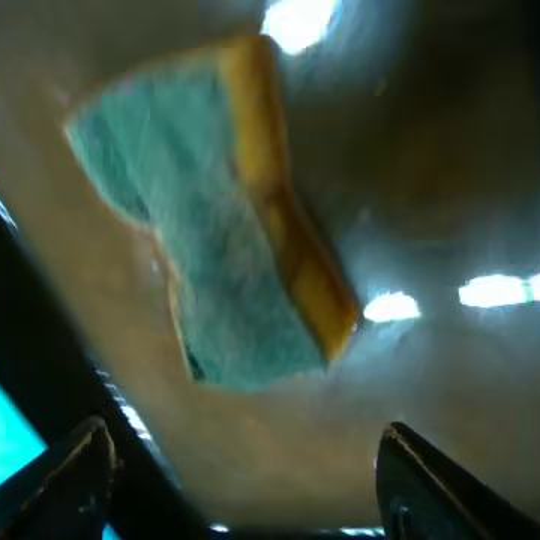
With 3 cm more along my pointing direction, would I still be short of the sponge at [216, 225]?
Yes
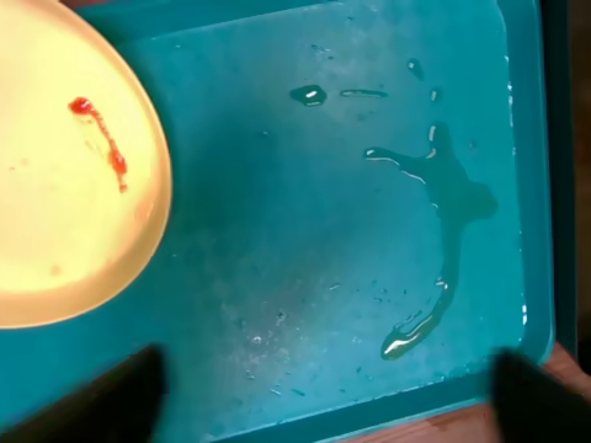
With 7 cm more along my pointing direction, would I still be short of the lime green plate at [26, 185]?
Yes
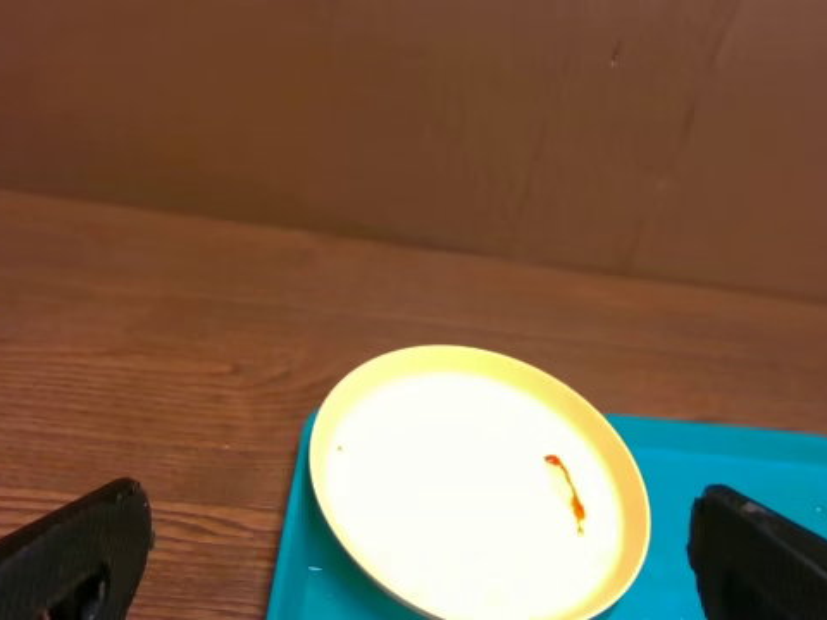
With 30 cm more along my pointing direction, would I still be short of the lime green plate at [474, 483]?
No
